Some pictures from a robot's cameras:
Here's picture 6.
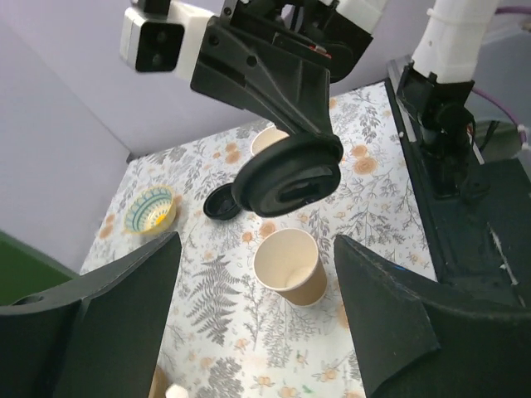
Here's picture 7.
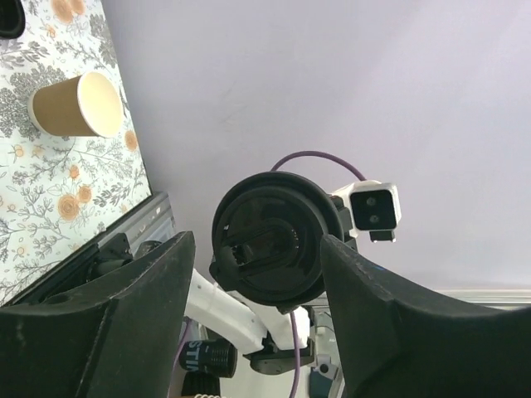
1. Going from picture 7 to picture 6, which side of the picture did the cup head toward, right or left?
right
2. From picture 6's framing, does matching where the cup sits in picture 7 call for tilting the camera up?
no
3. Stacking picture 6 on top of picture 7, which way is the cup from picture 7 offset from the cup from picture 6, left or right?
left
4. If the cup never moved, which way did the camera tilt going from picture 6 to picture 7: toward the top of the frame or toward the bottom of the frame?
toward the bottom of the frame
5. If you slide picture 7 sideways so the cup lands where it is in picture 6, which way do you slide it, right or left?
right
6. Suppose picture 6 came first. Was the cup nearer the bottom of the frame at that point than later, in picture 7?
yes
